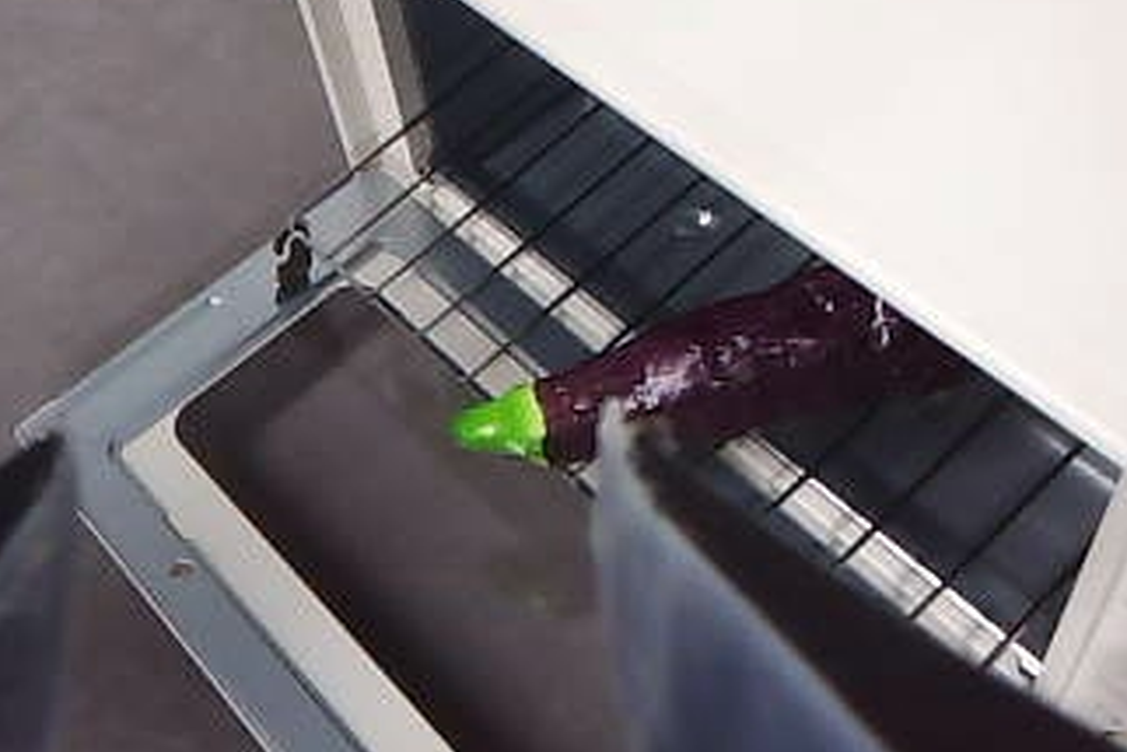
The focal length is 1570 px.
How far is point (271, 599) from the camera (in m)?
0.490
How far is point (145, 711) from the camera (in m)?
0.520
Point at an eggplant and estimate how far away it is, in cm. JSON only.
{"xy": [743, 362], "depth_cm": 42.9}
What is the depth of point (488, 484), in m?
0.547
